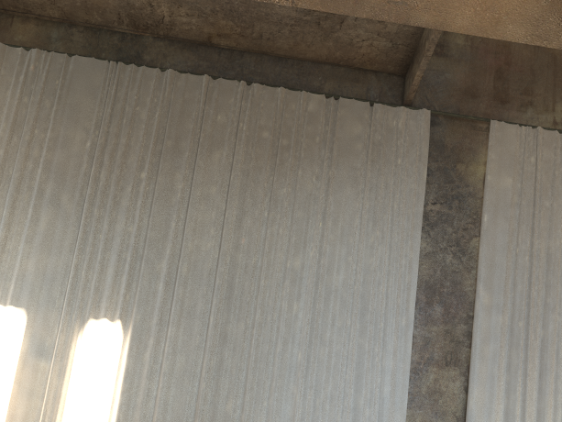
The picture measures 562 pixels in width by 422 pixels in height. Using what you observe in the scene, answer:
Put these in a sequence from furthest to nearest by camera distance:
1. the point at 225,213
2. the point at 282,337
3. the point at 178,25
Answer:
the point at 178,25, the point at 225,213, the point at 282,337

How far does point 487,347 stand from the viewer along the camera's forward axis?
11.9m

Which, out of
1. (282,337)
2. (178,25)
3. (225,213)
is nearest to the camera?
(282,337)

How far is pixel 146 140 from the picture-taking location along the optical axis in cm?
1291

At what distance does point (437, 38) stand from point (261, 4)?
2.69 metres

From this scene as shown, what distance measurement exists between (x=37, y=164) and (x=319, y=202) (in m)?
4.34

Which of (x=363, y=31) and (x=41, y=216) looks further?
(x=363, y=31)

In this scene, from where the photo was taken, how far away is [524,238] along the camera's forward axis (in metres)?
12.7

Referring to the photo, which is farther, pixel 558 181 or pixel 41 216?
pixel 558 181

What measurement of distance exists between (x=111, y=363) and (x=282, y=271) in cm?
290

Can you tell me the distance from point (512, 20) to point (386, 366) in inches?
317

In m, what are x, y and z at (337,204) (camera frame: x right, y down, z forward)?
(0.88, -0.09, 12.70)

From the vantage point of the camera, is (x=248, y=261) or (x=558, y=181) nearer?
(x=248, y=261)

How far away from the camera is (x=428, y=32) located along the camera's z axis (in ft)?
41.1

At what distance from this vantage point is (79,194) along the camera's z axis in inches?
487

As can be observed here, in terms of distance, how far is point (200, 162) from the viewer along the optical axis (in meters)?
12.8

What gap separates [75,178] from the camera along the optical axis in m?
12.5

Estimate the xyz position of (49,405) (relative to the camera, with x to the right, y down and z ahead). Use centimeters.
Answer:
(-325, 268, 1097)

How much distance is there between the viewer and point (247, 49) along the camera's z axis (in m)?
13.9

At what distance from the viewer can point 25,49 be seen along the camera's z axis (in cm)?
1344

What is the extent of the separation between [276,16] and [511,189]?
4.52 metres

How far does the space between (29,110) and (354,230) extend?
5324mm

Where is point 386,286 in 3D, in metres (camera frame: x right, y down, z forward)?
(1.59, 1.14, 12.22)
